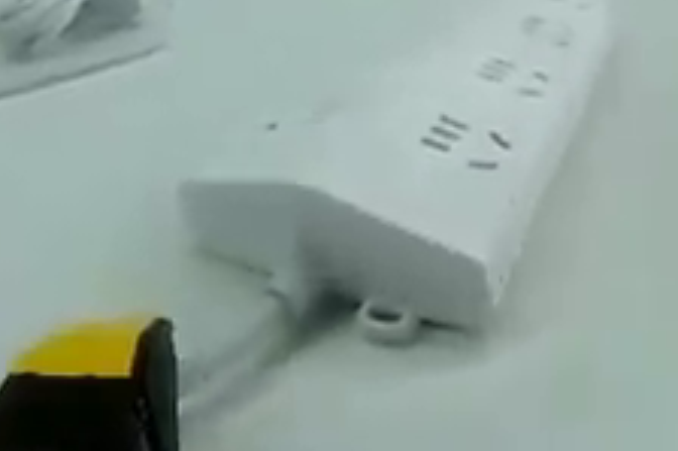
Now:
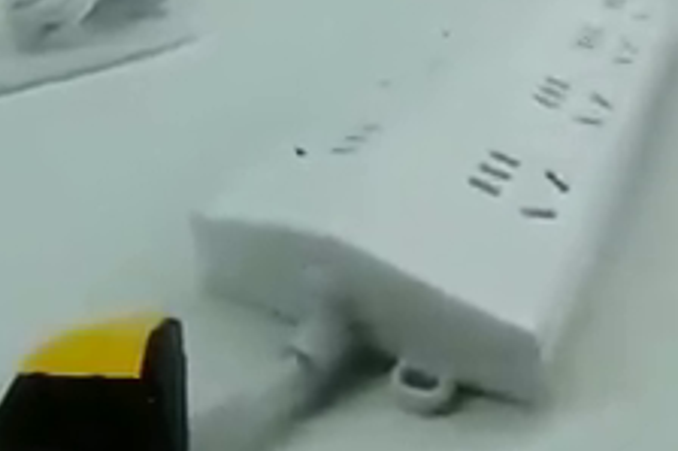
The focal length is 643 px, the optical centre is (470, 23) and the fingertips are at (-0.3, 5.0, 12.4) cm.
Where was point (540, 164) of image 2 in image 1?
[485, 127]
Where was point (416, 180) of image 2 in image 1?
[376, 142]
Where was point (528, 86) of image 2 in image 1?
[475, 66]
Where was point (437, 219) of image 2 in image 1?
[395, 172]
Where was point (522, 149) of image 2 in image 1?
[469, 115]
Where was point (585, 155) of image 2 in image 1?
[526, 120]
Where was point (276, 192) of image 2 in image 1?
[252, 158]
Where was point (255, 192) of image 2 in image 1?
[233, 160]
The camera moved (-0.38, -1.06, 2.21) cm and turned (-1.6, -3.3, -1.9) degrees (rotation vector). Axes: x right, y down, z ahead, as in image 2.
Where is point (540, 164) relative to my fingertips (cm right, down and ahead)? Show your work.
In image 1: (485, 127)
Lens distortion: small
With the camera's turn undone = (485, 127) rotated by (1.6, 3.3, 1.9) degrees = (519, 110)
Shift in y = 110 - 164 = -54 px
Pixels from centre = 110 - 23 = 87 px
Depth = (focal length · move down - pixels from centre · move ahead) / shift = (643 · (-1.06) - 87 · 2.21) / (-54) = (-681.58 - 192.27) / (-54) = -873.85 / (-54) = 16.2 cm
Right of the camera = (x - centre x) · depth / focal length = (540 - 470) · 16.2 / 643 = 1.8 cm
Down from the camera = (y - centre y) · depth / focal length = (164 - 23) · 16.2 / 643 = 3.6 cm
From the fingertips = (right, down, depth) - fingertips = (1.8, 3.6, 16.2) - (-0.3, 5.0, 12.4) = (2.1, -1.4, 3.8) cm
If I closed now, would that point be between the fingertips? no
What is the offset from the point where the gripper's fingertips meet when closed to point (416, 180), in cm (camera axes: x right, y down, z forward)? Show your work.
In image 1: (376, 142)
Lens distortion: small
With the camera's turn undone = (376, 142) rotated by (1.6, 3.3, 1.9) degrees = (410, 120)
Shift in y = 120 - 180 = -60 px
Pixels from centre = 120 - 23 = 97 px
Depth = (focal length · move down - pixels from centre · move ahead) / shift = (643 · (-1.06) - 97 · 2.21) / (-60) = (-681.58 - 214.37) / (-60) = -895.95 / (-60) = 14.9 cm
Right of the camera = (x - centre x) · depth / focal length = (416 - 470) · 14.9 / 643 = -1.3 cm
Down from the camera = (y - centre y) · depth / focal length = (180 - 23) · 14.9 / 643 = 3.6 cm
From the fingertips = (right, down, depth) - fingertips = (-1.3, 3.6, 14.9) - (-0.3, 5.0, 12.4) = (-1.0, -1.4, 2.5) cm
If I closed now, would that point be between the fingertips? no
